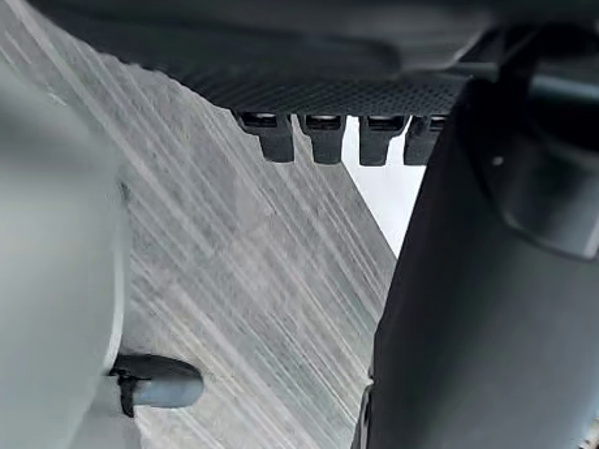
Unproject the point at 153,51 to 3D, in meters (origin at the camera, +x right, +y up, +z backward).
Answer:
(-0.020, 0.024, -0.058)

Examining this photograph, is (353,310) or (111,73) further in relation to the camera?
(353,310)

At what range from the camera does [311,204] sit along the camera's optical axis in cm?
68.5

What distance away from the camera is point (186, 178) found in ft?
2.010

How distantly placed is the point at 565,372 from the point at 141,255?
0.612m

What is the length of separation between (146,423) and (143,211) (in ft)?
1.036

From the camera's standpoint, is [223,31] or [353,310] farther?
[353,310]

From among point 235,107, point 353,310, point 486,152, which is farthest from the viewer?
point 353,310

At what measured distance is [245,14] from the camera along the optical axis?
4.8 centimetres

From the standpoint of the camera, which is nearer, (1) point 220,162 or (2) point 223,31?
(2) point 223,31

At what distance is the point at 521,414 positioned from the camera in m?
0.045

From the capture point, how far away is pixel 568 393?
0.143ft

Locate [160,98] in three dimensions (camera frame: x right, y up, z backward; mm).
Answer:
(-193, 179, -592)

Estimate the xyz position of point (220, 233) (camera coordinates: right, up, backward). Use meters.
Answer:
(-0.121, -0.015, -0.635)

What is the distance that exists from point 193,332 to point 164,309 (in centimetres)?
5.7

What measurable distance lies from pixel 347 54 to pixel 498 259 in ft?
0.108

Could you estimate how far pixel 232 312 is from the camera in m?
0.649

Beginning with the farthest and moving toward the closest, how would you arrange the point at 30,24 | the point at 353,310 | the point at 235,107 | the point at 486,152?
1. the point at 353,310
2. the point at 30,24
3. the point at 235,107
4. the point at 486,152

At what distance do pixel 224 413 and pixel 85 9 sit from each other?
699 millimetres

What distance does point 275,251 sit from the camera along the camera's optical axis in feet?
2.189

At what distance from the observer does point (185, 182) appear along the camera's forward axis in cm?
61.2

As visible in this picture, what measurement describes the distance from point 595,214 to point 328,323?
0.703 meters

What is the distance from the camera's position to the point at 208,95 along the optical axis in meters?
0.083
